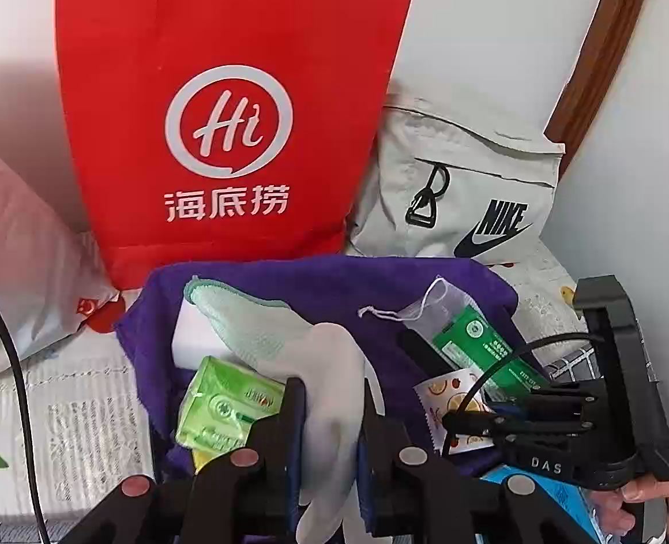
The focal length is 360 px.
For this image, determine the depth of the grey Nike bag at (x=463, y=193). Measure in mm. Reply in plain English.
The distance between the lens and the grey Nike bag at (x=463, y=193) is 344 mm.
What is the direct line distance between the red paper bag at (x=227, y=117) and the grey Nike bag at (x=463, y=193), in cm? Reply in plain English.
The distance of the red paper bag at (x=227, y=117) from the grey Nike bag at (x=463, y=193) is about 24.4 cm.
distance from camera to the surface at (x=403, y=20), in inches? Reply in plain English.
The surface at (x=403, y=20) has a depth from the camera of 7.8 in.
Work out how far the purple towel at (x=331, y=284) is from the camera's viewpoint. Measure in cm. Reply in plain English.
The distance between the lens and the purple towel at (x=331, y=284) is 32.4 cm.
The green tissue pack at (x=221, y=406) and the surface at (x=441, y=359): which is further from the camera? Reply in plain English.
Between the green tissue pack at (x=221, y=406) and the surface at (x=441, y=359), the object deeper in the scene is the surface at (x=441, y=359).
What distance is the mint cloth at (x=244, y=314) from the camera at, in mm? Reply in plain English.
Relative to the camera, the mint cloth at (x=244, y=314) sits at a depth of 154 mm.
